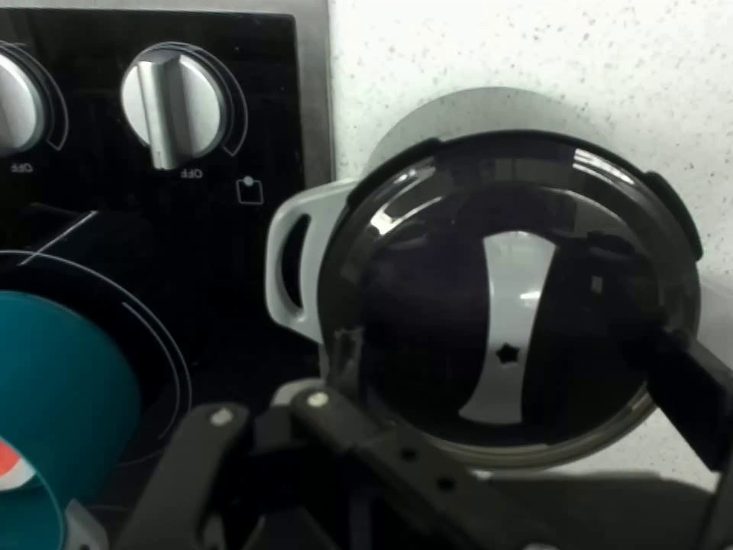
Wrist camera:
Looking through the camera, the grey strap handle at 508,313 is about 150 mm away.
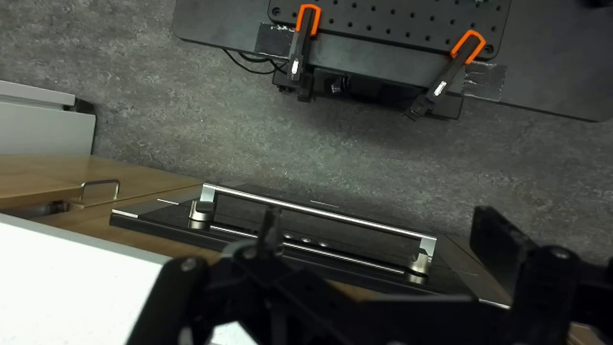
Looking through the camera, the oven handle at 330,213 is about 661 mm away.
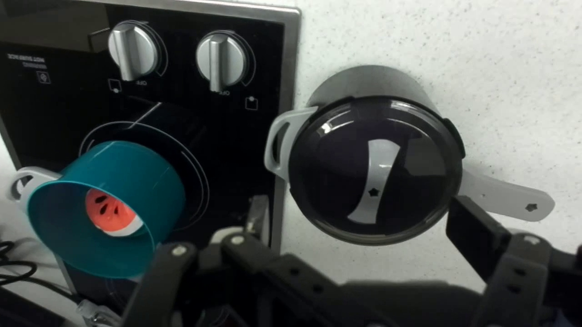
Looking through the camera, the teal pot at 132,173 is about 290 mm away.
